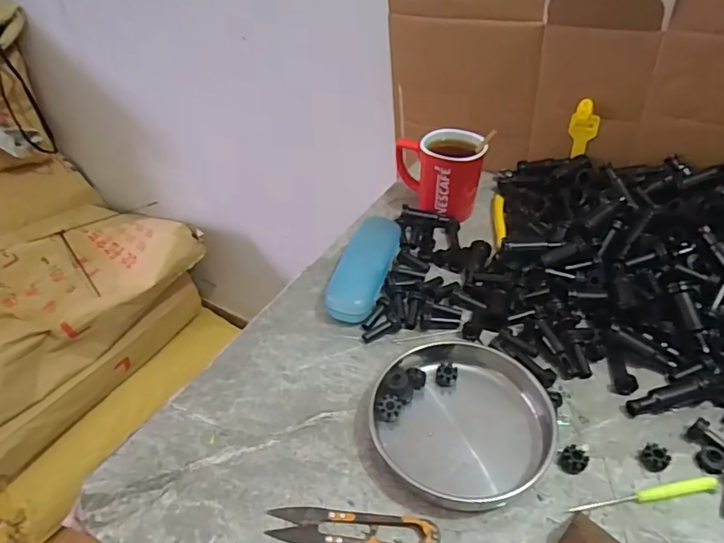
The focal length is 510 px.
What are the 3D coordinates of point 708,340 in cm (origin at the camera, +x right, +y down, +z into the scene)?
(31.1, 6.2, 45.7)

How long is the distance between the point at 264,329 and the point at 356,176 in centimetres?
65.9

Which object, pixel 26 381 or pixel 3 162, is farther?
pixel 3 162

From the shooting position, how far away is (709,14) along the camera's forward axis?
1.600ft

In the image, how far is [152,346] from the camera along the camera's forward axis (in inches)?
48.61

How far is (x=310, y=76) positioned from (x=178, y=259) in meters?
0.493

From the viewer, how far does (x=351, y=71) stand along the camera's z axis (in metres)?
1.038

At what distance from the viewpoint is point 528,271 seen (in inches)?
20.80

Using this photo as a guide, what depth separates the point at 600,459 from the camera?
396 mm

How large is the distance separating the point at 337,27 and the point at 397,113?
1.166ft

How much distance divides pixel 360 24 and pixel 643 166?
655mm

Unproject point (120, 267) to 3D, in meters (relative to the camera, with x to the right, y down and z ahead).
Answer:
(-0.552, -0.010, 1.165)

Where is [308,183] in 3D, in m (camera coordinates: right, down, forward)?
(-0.114, -0.187, 1.084)

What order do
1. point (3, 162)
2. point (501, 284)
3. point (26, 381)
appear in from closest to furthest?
point (501, 284), point (26, 381), point (3, 162)

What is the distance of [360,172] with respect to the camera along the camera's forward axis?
43.18 inches

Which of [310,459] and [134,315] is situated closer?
[310,459]

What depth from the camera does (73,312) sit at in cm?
105.4

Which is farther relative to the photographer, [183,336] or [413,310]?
[183,336]

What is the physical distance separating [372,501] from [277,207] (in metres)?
0.831

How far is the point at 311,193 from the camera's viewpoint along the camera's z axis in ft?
3.577

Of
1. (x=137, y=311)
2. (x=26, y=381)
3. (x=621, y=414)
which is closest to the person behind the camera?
(x=621, y=414)

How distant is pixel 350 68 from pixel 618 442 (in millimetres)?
868

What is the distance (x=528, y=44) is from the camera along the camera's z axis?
0.612 m
